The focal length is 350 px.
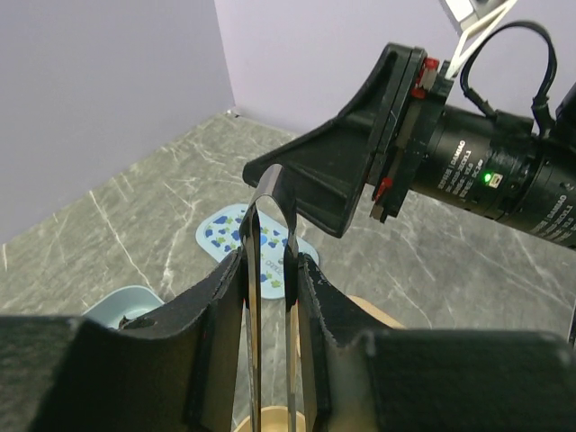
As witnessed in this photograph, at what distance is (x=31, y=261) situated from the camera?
0.507 metres

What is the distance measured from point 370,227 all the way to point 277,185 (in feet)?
1.281

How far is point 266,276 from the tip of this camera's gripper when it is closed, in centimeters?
29.8

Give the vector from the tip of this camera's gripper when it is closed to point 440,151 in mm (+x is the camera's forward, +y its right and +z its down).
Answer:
(48, 93, -55)

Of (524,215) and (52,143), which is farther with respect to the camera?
(52,143)

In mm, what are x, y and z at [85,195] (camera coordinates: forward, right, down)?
(611, -351, -39)

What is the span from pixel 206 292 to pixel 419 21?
525 mm

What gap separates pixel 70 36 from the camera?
514 mm

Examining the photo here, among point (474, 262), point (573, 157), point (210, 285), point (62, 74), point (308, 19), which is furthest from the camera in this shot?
point (308, 19)

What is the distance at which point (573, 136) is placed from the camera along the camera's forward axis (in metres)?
0.173

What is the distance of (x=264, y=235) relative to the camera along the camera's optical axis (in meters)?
0.493

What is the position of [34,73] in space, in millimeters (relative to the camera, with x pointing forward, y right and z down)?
(497, -360, -207)

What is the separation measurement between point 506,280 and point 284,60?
52.0cm

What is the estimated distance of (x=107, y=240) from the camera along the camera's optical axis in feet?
1.723

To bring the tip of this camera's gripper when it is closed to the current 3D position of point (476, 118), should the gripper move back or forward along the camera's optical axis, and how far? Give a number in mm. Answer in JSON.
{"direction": "forward", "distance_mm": 50}

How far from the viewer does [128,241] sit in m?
0.520

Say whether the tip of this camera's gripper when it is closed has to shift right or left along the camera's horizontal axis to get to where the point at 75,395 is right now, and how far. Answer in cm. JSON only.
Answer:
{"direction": "left", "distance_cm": 1.6}

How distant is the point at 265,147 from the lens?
2.219 ft

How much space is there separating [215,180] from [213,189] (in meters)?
0.026

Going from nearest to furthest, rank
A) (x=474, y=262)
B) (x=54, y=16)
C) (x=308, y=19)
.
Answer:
(x=474, y=262) → (x=54, y=16) → (x=308, y=19)

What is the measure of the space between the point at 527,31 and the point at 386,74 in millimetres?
379

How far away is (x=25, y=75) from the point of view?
49.0cm

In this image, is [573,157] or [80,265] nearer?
[573,157]

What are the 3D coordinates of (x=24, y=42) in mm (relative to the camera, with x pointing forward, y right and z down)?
(476, -357, -239)

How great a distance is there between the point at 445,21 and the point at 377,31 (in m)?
0.099

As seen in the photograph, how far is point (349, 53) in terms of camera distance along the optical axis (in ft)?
1.885

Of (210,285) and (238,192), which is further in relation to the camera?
(238,192)
